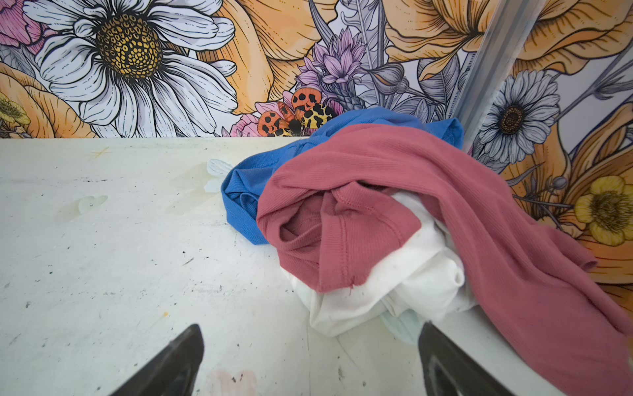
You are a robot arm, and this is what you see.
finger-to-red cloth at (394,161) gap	12.1 cm
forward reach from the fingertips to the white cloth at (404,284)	4.8 cm
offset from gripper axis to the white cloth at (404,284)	right: 6.4 cm / down: 2.2 cm
